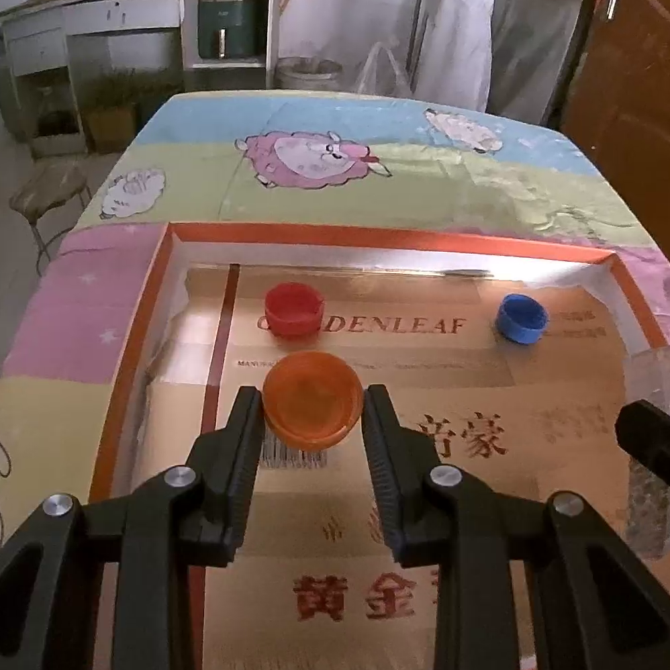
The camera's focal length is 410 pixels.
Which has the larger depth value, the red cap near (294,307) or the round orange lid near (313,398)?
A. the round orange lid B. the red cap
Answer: B
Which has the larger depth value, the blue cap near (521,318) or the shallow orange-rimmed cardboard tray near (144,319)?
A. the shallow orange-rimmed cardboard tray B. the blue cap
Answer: B
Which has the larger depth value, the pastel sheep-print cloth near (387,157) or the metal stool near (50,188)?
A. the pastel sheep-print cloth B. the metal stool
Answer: B
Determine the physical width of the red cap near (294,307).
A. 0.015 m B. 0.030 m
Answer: B
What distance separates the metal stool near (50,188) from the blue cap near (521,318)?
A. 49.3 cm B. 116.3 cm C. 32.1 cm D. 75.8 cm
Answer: B
